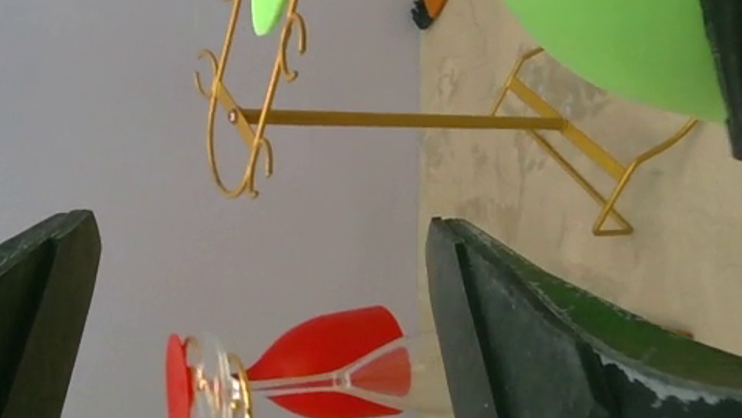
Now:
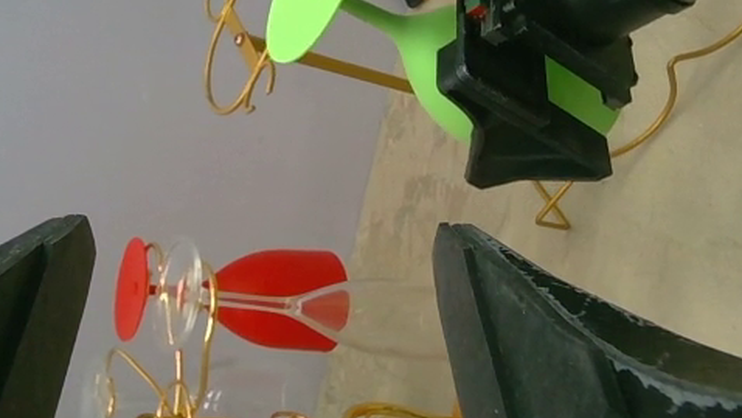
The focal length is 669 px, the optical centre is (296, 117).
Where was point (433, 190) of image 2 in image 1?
[485, 213]
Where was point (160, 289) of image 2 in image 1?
[204, 385]
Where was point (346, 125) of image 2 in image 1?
[383, 163]
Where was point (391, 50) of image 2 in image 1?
[413, 77]
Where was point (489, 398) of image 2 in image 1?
on the gripper
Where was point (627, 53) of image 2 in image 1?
moved
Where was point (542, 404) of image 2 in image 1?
on the gripper
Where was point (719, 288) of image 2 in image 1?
out of view
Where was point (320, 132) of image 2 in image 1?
[357, 176]
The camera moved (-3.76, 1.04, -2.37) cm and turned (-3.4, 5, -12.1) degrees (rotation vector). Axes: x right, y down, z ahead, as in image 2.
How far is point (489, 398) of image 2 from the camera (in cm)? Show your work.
Same point in image 1: it moves with the camera, so can't triangulate
Depth: about 11.1 cm
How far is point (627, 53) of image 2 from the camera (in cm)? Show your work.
Same point in image 1: it moved, so can't triangulate
Depth: about 29.6 cm
